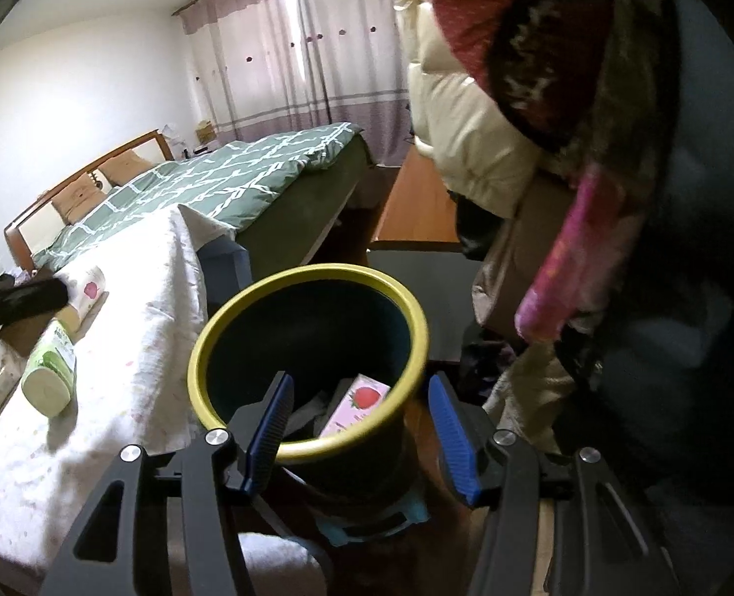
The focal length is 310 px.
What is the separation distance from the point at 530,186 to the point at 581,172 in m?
0.07

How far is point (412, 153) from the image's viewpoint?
119.5 centimetres

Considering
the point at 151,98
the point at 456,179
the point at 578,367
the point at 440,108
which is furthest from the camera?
the point at 151,98

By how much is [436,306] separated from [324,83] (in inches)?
108.58

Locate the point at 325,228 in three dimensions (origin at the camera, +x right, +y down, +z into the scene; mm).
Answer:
(-204, -349, 1484)

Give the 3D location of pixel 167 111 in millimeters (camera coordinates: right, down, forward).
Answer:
(-2195, -2089, 2360)

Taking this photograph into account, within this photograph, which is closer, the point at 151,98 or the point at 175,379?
the point at 175,379

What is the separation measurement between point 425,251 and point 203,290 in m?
0.43

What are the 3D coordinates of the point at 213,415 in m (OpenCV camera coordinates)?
(-0.127, 0.098, 0.217)

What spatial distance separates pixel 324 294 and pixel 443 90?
10.40 inches

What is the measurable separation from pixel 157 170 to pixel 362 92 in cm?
200.1

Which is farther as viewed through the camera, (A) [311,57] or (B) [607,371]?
(A) [311,57]

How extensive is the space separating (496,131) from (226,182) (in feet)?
4.35

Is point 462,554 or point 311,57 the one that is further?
point 311,57

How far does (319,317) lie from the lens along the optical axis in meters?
0.38

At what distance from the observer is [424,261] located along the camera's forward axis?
636 millimetres

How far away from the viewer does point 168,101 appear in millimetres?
2324

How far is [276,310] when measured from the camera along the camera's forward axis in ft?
1.20

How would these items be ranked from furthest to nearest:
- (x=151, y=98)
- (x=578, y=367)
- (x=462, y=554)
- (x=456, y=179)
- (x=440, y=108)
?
(x=151, y=98), (x=462, y=554), (x=456, y=179), (x=440, y=108), (x=578, y=367)

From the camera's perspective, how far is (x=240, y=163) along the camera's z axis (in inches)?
61.74

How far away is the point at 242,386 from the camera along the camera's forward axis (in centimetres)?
33.1

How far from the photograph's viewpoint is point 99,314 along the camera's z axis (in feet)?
0.91

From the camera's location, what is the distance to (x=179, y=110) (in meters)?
2.51
